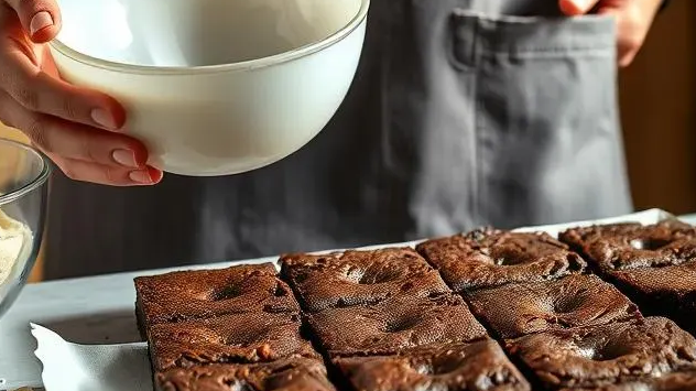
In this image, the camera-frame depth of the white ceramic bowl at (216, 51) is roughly 1.8 meters.
